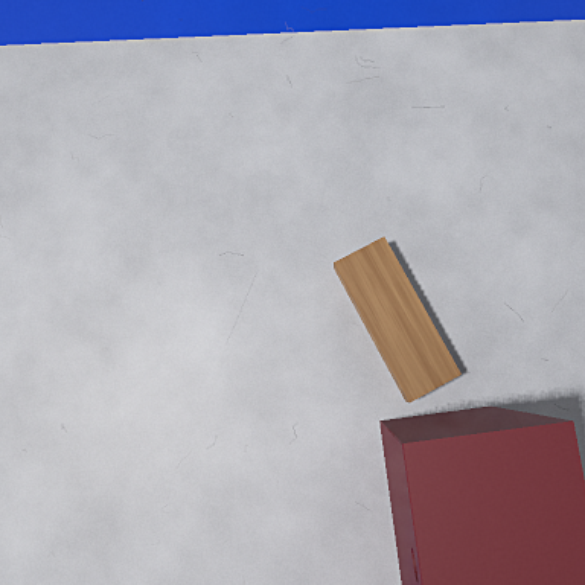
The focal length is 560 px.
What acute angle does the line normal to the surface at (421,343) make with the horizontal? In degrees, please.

90 deg

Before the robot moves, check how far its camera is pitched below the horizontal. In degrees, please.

80 deg

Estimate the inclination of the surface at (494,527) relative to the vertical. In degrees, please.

90 deg

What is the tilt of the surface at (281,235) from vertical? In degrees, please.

90 deg

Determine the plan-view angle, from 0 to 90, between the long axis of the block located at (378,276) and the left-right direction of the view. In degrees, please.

63 deg

